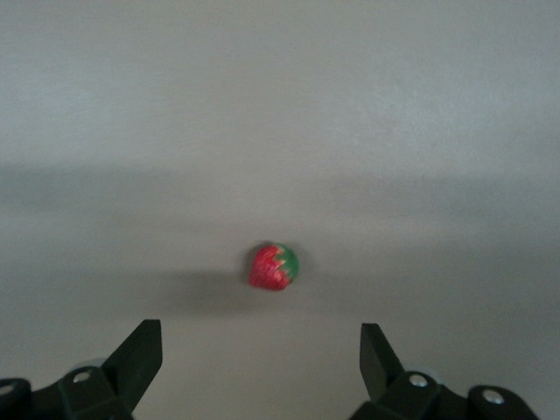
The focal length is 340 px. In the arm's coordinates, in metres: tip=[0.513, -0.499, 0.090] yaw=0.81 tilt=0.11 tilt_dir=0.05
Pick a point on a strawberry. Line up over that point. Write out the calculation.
Strawberry: at (275, 267)
Where the gripper would land: (259, 285)
Gap right in the image ≈ 0.011 m
Gap up in the image ≈ 0.015 m
Image right, in the arm's axes = (cos(yaw), sin(yaw)) = (cos(0.81), sin(0.81)) = (0.689, 0.724)
Image up, in the arm's axes = (-sin(yaw), cos(yaw)) = (-0.724, 0.689)
Move = gap right * image right + gap up * image up = 0.011 * (0.689, 0.724) + 0.015 * (-0.724, 0.689) = (-0.003, 0.018) m
New position = tip + move = (0.513, -0.499) + (-0.003, 0.018) = (0.510, -0.481) m
Length of the move = sqrt((-0.003)^2 + 0.018^2) = 0.018 m
Lined up to begin with (within 0.02 m)? 0.018 < 0.02, so yes
